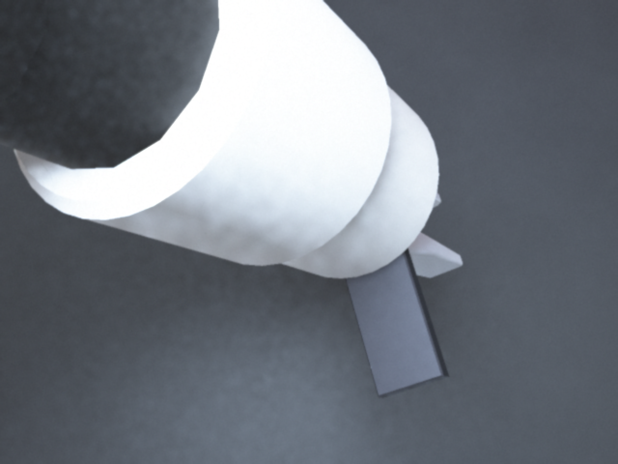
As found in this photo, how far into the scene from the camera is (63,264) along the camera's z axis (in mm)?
426

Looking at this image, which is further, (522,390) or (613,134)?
(613,134)

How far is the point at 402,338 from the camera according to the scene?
20.4cm

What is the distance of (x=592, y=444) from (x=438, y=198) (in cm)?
20.7

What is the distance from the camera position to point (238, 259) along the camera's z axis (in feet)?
0.56

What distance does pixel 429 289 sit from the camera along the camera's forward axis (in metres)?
0.42

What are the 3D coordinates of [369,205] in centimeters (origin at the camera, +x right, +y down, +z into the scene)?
(1.5, -0.7, 17.5)

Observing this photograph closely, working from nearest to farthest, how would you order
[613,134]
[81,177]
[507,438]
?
[81,177]
[507,438]
[613,134]

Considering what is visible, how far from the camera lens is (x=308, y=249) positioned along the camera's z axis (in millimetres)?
169

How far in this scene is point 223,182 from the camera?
0.419ft

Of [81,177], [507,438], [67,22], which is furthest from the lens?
[507,438]

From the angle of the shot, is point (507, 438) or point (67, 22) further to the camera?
point (507, 438)

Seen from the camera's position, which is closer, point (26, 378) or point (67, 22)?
point (67, 22)

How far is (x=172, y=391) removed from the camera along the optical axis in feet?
1.34

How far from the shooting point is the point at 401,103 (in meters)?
0.19

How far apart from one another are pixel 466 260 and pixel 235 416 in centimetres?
16.8

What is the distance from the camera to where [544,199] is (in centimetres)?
44.0

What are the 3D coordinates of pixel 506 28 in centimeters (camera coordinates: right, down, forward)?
(13.3, -13.7, 47.0)

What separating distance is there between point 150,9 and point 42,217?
35.6 cm

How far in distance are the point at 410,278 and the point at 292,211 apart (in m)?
0.07

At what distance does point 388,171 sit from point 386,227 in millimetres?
19

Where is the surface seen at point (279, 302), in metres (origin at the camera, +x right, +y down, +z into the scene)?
(-0.018, 0.042, 0.422)
